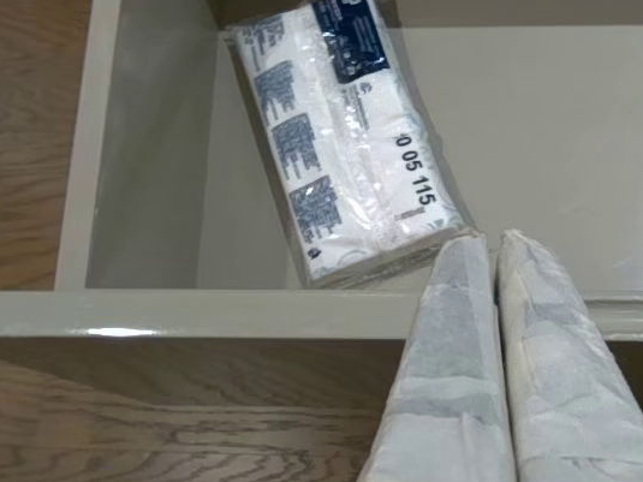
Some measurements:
**Compute the depth of the spot at pixel (140,165) in camera coordinates.**
17.7 in

**Which is the more faraway one, the spot at pixel (170,379) or the spot at pixel (375,124)?**
the spot at pixel (375,124)

**Guess how far the spot at pixel (95,237) is from the lens.**
15.5 in

**Is the spot at pixel (155,280) nearer the camera than the spot at pixel (59,46), or is it the reverse?**
the spot at pixel (155,280)

**Report the depth value at the spot at pixel (96,29).**
16.9 in

